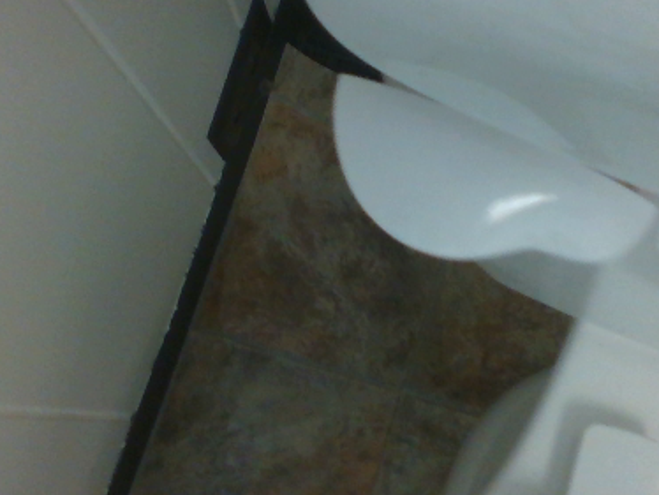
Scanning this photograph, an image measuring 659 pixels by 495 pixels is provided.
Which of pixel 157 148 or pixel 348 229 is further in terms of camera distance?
pixel 348 229

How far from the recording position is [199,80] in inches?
26.29

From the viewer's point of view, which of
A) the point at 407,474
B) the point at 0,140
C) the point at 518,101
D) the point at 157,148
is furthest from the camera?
the point at 407,474

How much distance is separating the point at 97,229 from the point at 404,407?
36.1 centimetres

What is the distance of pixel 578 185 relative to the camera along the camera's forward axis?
213 mm

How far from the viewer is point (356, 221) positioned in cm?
88.0

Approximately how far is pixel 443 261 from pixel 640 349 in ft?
1.267

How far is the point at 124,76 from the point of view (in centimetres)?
54.3

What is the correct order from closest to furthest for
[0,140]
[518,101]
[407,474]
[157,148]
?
[518,101] < [0,140] < [157,148] < [407,474]

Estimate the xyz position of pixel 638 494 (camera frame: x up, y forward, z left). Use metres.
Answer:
(-0.108, 0.470, -0.135)

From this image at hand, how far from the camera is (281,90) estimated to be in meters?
0.879

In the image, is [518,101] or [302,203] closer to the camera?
[518,101]

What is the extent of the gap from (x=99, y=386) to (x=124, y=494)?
0.573 feet

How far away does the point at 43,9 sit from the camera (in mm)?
435

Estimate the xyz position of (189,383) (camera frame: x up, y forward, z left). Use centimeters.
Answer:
(-10.7, 85.6, 11.1)

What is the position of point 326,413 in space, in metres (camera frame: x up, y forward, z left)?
(-0.132, 0.858, 0.002)

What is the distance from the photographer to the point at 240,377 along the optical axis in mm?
860

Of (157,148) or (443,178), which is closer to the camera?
(443,178)

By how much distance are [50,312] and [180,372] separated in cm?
30.8

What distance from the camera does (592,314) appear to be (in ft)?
1.531

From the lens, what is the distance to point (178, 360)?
2.791 feet

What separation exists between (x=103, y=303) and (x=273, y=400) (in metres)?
0.264
